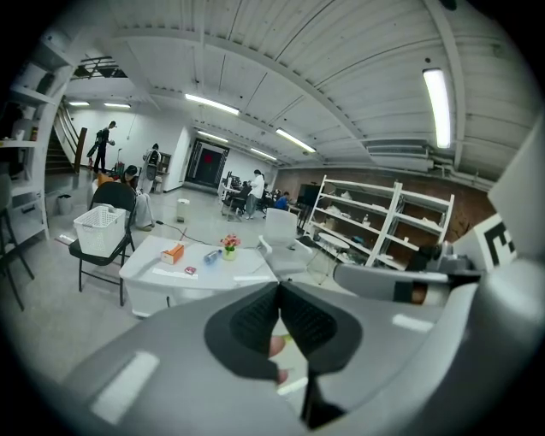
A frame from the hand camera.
Say whether the spot at pixel <352, 178> is located less than 100 centimeters from the camera that shot this. Write 1 for yes and 0 for no. Answer: 0
how far away is the spot at pixel <222, 158> from the camera in this shot Answer: 520 centimeters
Let me know the depth of the spot at pixel <220, 252>. Answer: 98 centimeters
Estimate the real-world distance between the spot at pixel <328, 185> and the spot at pixel <220, 252>. Answer: 386 centimeters
How far off is the spot at pixel <328, 185> from whoever took this picture? Answer: 384 centimeters
Judging from the image, how far is the spot at pixel <352, 178> from the spot at pixel <391, 209>? Answer: 181 centimeters
Need to know the nearer one: the spot at pixel <290, 171> or the spot at pixel <391, 209>. Answer: The spot at pixel <391, 209>
